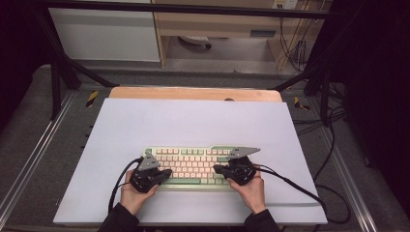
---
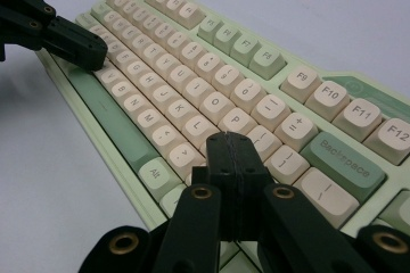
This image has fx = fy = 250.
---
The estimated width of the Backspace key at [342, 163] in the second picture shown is 0.017 m.
